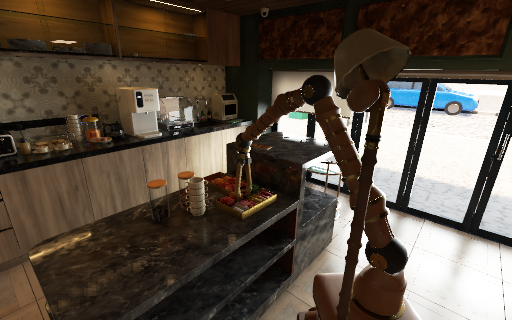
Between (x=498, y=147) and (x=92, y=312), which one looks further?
(x=498, y=147)

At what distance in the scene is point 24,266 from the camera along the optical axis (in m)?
2.14

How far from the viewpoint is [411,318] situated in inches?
38.03

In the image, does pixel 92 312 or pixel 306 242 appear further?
pixel 306 242

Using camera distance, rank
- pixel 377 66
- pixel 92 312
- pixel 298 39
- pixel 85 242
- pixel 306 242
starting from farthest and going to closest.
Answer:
1. pixel 298 39
2. pixel 306 242
3. pixel 85 242
4. pixel 92 312
5. pixel 377 66

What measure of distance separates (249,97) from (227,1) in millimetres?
1306

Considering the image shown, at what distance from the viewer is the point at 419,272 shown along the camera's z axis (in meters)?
2.15

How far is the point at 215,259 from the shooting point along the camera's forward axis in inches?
48.38

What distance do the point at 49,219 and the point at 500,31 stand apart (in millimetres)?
4005

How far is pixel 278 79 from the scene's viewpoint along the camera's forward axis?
3764mm

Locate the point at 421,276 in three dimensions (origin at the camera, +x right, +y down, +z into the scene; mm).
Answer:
(1389, 978, 2112)

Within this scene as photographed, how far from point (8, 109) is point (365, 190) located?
299.1cm

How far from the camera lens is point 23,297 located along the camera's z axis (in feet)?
6.07

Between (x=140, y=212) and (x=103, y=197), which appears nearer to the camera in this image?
(x=140, y=212)

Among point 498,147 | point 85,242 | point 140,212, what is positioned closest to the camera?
point 85,242

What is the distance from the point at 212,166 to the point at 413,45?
8.666 ft

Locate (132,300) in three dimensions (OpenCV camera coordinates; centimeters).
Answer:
(-47.8, 54.4, 97.4)

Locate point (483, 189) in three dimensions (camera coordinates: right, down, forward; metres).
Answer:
(2.305, 0.299, 2.550)

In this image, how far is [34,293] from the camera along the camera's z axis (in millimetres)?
1883

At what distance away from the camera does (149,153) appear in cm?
275.9

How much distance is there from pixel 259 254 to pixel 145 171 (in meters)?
1.72

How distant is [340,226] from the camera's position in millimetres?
2784

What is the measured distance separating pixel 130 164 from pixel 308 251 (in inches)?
77.27
